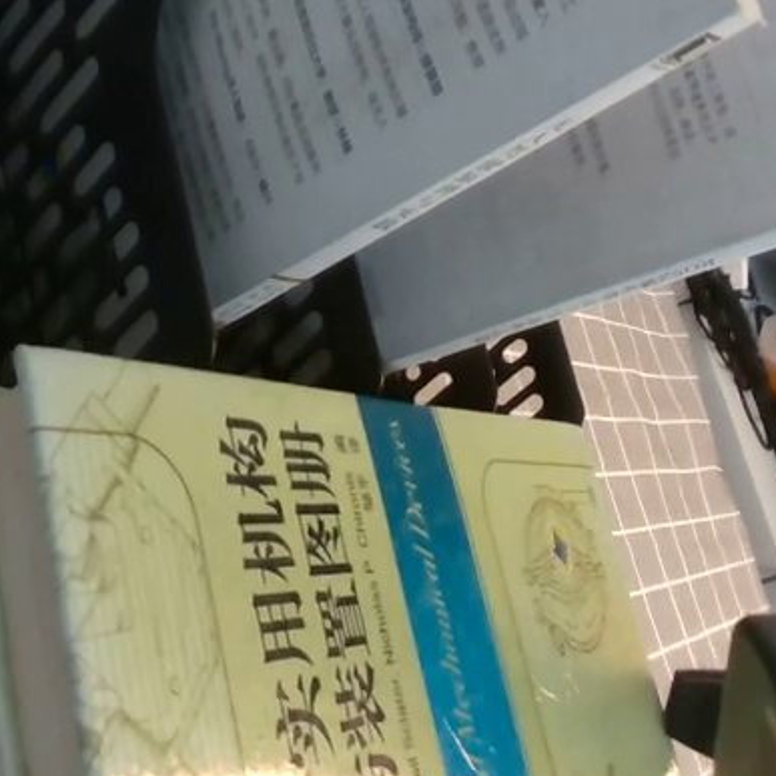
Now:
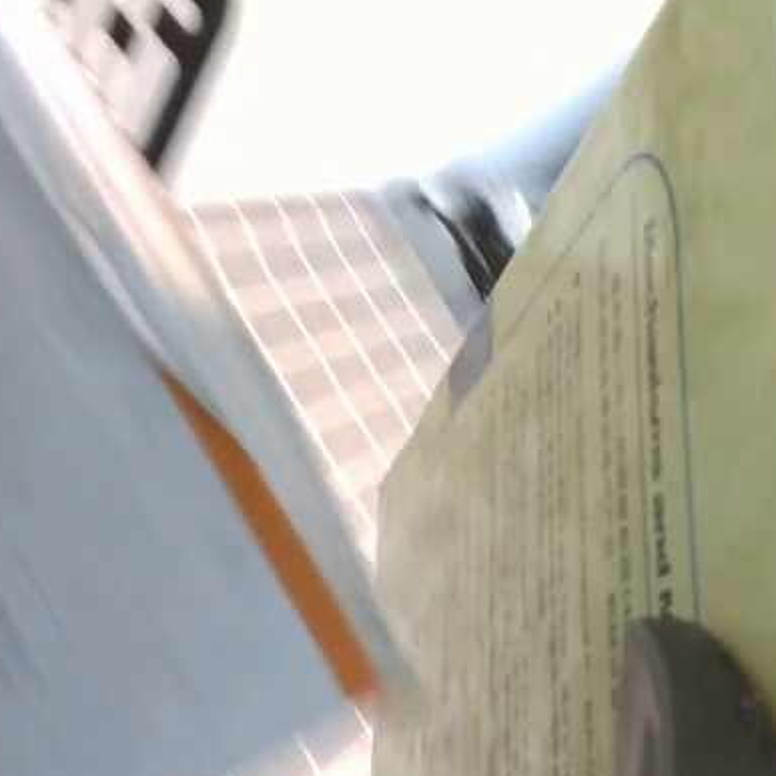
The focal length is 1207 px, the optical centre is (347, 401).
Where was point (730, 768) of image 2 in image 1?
on the gripper
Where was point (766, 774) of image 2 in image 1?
on the gripper
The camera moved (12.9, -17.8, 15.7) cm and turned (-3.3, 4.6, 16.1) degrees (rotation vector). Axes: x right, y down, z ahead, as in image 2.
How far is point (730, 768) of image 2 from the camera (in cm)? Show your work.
In image 1: it moves with the camera, so can't triangulate
Estimated depth ≈ 8.2 cm
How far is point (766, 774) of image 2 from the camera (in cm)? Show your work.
In image 1: it moves with the camera, so can't triangulate
Estimated depth ≈ 8.2 cm
